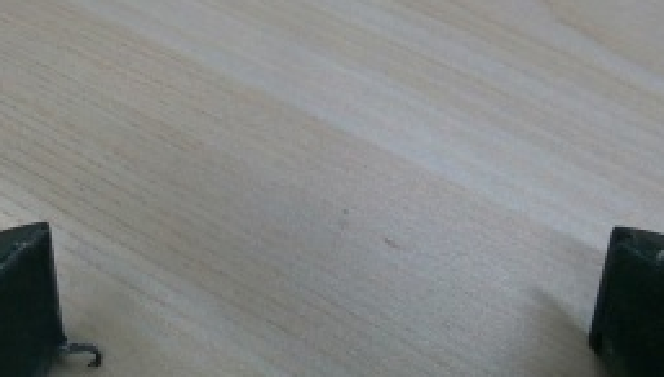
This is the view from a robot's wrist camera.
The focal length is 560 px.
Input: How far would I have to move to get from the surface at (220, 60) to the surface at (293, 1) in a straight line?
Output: 0.025 m
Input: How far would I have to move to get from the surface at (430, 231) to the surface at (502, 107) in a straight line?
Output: 0.036 m
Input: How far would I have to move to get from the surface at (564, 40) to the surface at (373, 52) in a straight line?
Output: 0.045 m
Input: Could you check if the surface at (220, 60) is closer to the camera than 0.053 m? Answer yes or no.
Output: No
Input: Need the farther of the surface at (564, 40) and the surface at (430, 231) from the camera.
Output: The surface at (564, 40)
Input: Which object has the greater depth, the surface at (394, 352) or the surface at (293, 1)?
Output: The surface at (293, 1)
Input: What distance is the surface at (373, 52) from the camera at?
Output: 0.132 m
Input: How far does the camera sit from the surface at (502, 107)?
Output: 0.128 m
